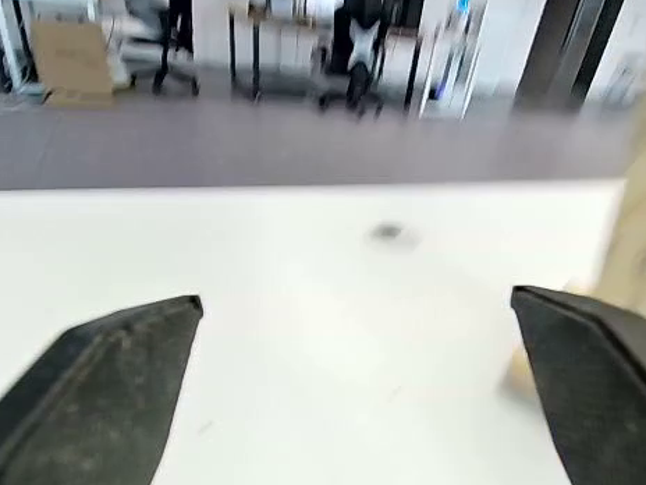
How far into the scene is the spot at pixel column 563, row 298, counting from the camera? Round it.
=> I'd estimate 8 cm.
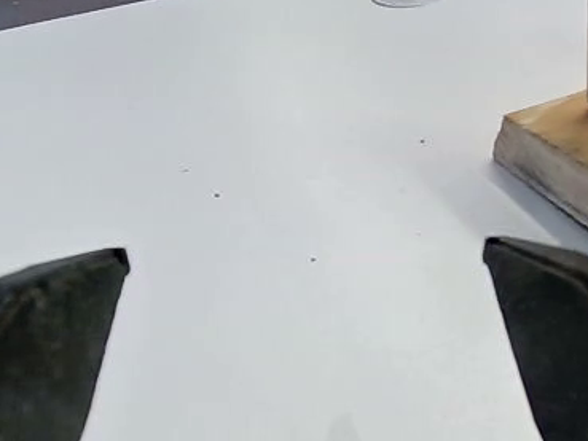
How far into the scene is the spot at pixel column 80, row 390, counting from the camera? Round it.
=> I'd estimate 8 cm.
